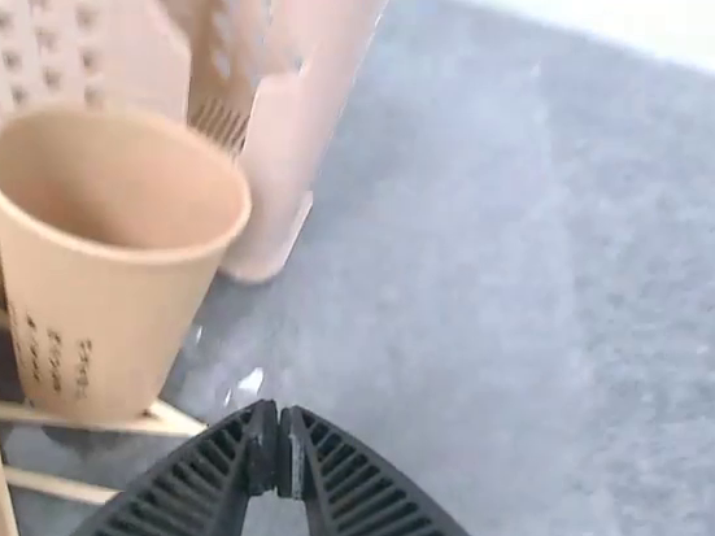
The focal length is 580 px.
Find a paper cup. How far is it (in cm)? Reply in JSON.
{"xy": [121, 207], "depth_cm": 21.5}
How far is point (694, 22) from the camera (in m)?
0.477
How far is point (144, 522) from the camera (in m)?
0.089
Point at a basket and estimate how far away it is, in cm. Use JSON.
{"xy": [133, 46], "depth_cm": 18.6}
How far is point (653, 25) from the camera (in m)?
0.481
